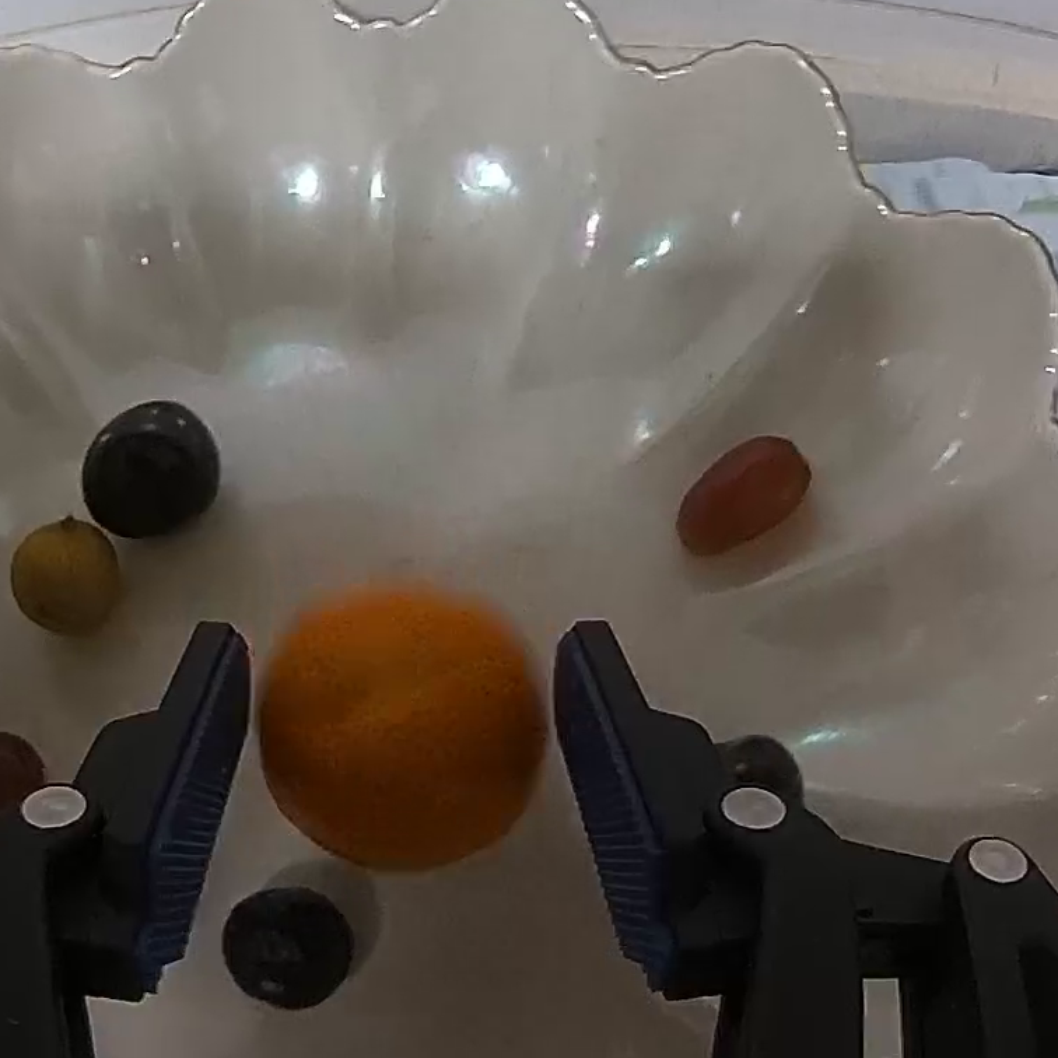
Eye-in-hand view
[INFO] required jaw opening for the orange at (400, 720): 3.7 centimetres
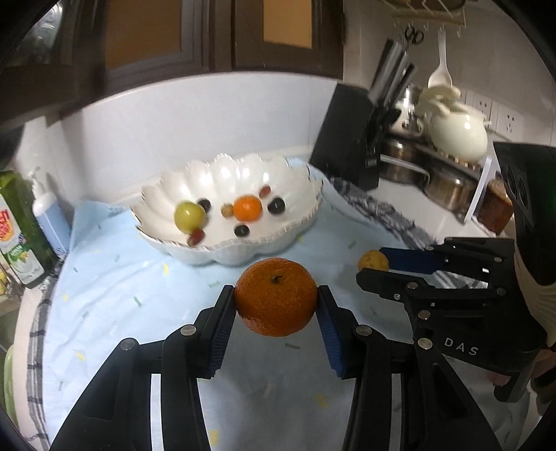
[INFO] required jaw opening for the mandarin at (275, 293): 4.2 centimetres
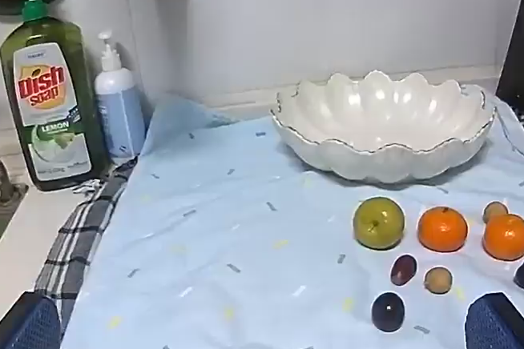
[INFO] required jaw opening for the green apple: 4.7 centimetres
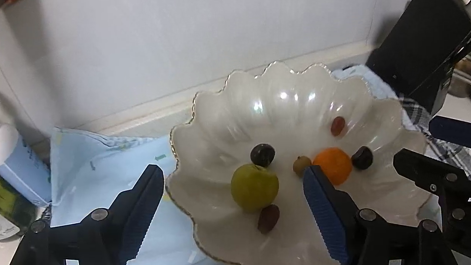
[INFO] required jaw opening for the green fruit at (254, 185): 4.6 centimetres
